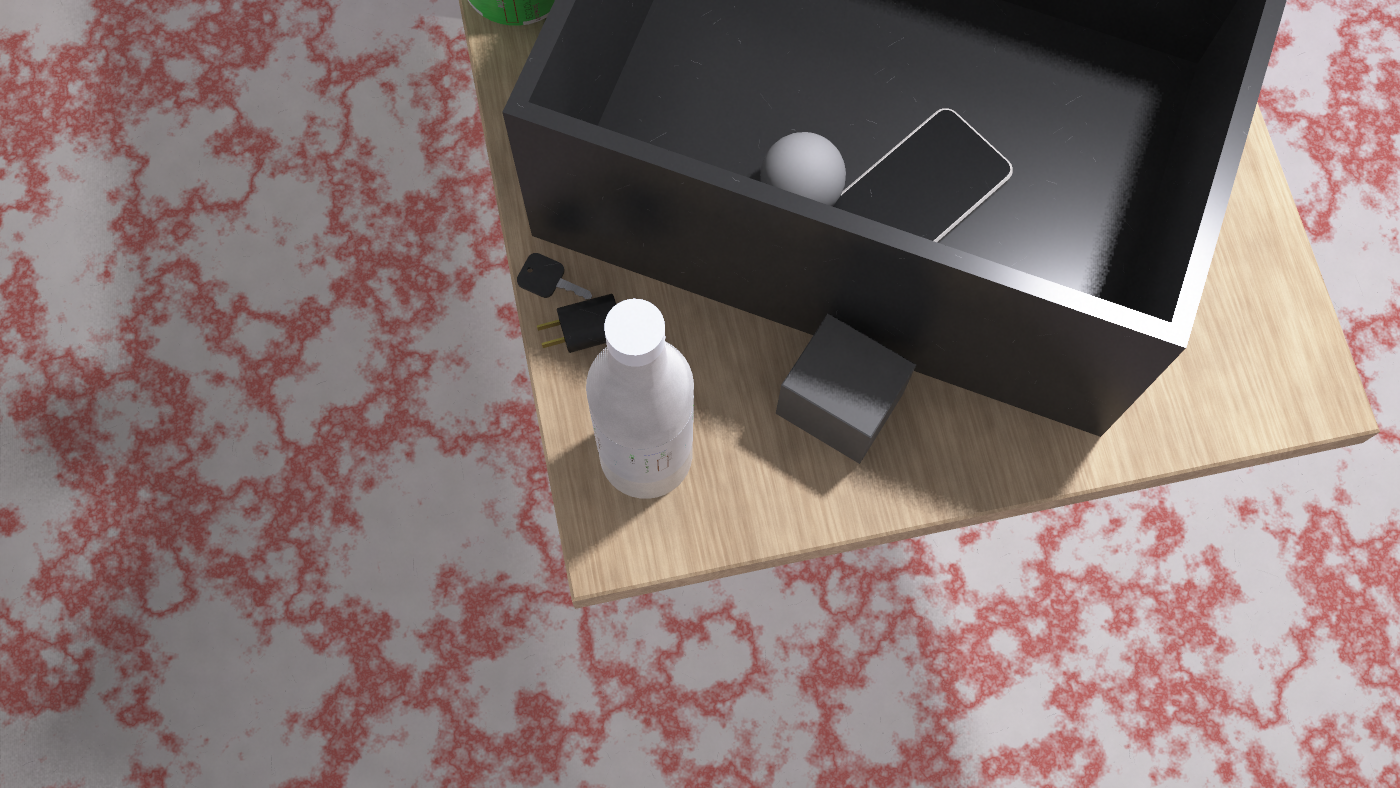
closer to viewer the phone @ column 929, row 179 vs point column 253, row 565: phone @ column 929, row 179
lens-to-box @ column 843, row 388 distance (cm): 89.7
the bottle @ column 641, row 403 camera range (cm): 78.0
